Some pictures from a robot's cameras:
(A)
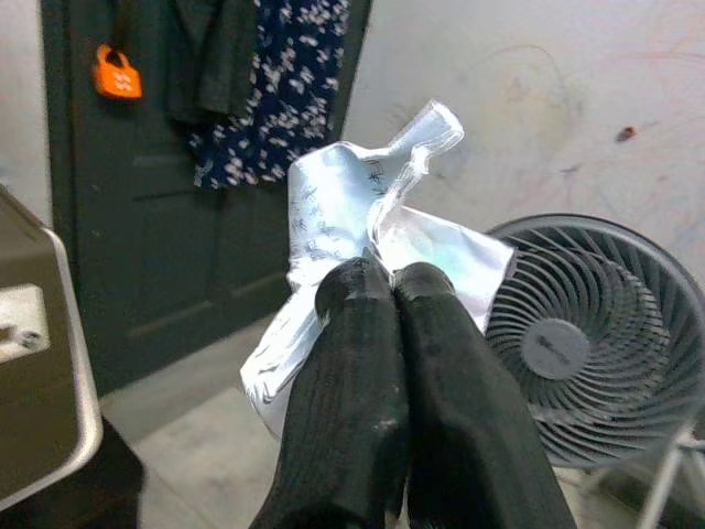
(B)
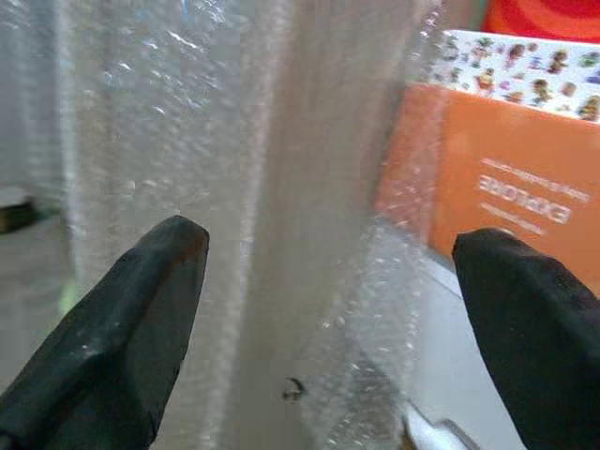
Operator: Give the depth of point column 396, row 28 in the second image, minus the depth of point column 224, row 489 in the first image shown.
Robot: -22.6 inches
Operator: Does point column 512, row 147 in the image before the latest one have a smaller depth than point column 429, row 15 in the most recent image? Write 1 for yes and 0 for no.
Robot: 0
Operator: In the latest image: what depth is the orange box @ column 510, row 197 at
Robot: 11.0 inches
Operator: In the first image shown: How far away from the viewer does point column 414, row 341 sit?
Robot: 2.8 inches
